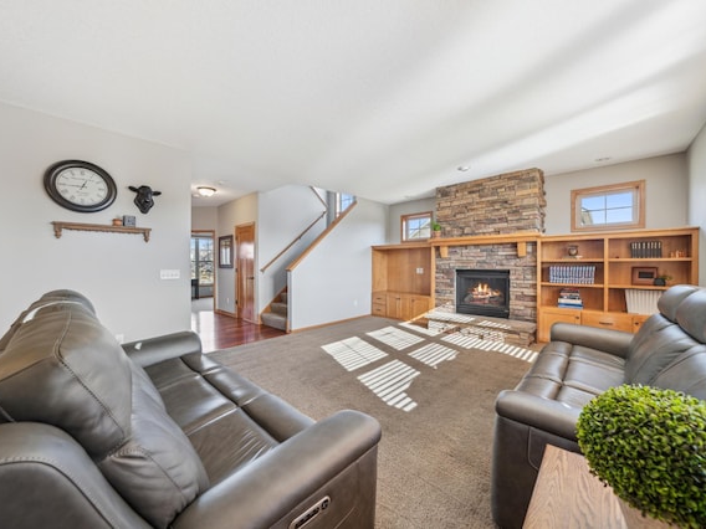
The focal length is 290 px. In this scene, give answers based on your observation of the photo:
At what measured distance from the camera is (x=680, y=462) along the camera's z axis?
46 centimetres

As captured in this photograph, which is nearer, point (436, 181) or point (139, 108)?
point (139, 108)

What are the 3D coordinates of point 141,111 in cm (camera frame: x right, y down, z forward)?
(-193, -140, 267)

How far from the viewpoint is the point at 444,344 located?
13.2ft

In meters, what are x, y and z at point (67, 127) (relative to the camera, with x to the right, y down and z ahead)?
(-2.76, -1.33, 2.85)

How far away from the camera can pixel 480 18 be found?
5.31 ft

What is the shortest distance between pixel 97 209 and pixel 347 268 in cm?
393

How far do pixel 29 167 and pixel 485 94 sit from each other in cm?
408

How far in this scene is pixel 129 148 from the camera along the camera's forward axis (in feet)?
10.5

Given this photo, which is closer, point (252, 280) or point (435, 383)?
point (435, 383)

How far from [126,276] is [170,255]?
49 centimetres

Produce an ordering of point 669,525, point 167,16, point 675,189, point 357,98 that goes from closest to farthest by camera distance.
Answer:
1. point 669,525
2. point 167,16
3. point 357,98
4. point 675,189

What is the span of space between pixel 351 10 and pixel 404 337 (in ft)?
12.9

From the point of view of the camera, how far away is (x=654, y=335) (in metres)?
1.75

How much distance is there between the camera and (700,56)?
190 cm

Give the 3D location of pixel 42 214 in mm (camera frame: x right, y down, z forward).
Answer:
(-2888, -469, 2746)

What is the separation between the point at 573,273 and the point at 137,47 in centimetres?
532

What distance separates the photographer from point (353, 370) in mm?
3145

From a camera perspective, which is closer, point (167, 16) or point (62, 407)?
point (62, 407)

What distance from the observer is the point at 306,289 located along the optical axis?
522cm

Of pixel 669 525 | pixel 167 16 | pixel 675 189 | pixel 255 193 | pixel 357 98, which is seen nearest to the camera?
pixel 669 525

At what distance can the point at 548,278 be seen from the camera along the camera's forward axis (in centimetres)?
429

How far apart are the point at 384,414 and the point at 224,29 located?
9.40ft
